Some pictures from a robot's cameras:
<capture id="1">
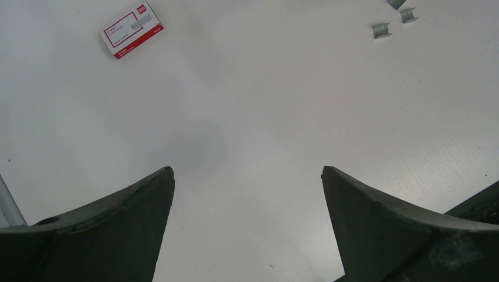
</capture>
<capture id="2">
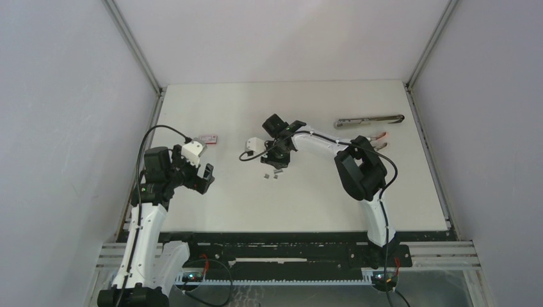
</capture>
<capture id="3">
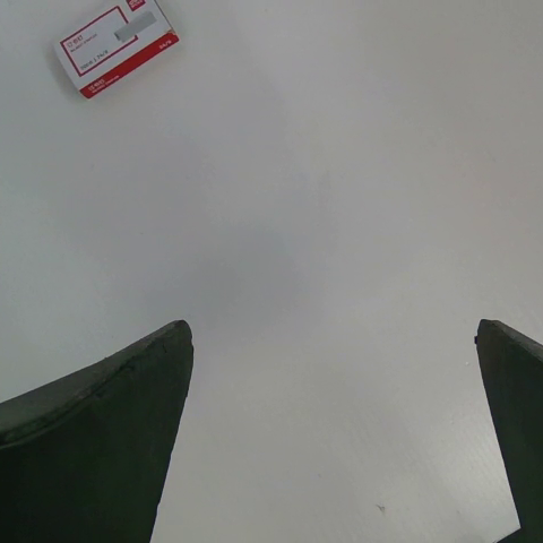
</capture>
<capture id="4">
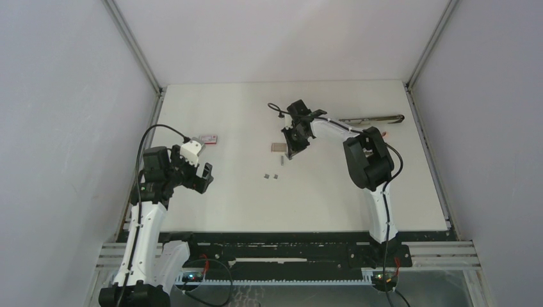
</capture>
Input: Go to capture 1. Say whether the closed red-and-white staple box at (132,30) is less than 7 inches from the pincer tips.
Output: No.
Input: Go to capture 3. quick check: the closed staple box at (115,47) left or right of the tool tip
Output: left
